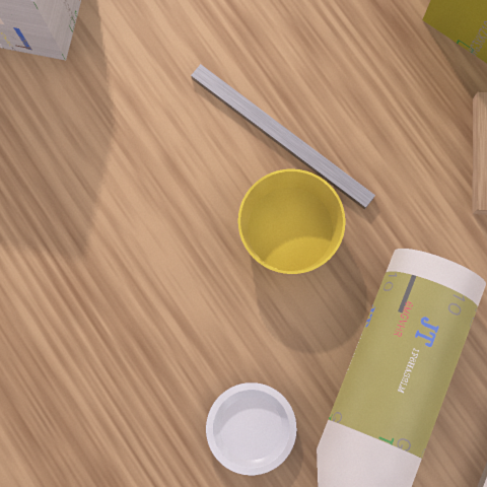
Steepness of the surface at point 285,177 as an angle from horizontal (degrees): 80
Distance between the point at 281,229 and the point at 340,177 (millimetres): 51
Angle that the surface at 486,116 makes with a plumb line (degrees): 90
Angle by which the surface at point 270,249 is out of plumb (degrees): 90
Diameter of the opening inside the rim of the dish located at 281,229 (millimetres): 63
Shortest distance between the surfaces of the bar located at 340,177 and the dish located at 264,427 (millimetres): 129
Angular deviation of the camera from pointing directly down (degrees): 11
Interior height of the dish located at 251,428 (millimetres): 7
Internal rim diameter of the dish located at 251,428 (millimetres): 47
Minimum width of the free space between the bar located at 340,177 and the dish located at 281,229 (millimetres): 11
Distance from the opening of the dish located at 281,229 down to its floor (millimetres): 24
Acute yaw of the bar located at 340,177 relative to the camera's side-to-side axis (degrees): 38
